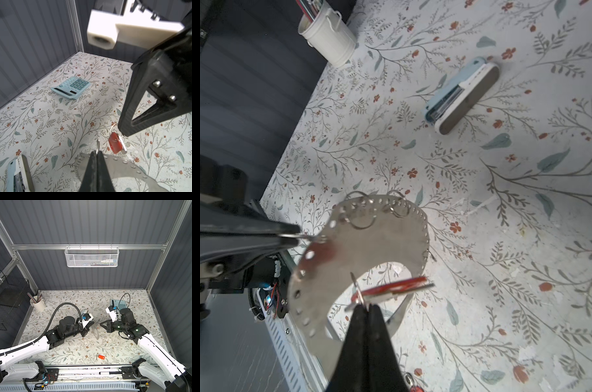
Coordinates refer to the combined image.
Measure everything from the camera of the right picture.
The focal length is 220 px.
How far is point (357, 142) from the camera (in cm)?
46.2
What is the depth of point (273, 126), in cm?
68.4
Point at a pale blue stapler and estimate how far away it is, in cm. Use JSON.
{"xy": [461, 95], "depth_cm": 29.9}
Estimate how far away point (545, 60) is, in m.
0.271
